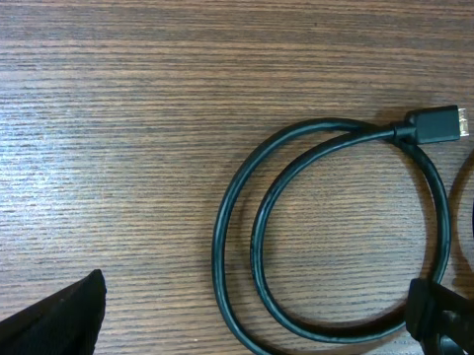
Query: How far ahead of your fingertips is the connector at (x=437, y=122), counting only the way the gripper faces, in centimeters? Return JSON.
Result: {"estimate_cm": 6.4}
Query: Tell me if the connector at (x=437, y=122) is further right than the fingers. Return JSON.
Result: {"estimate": true}
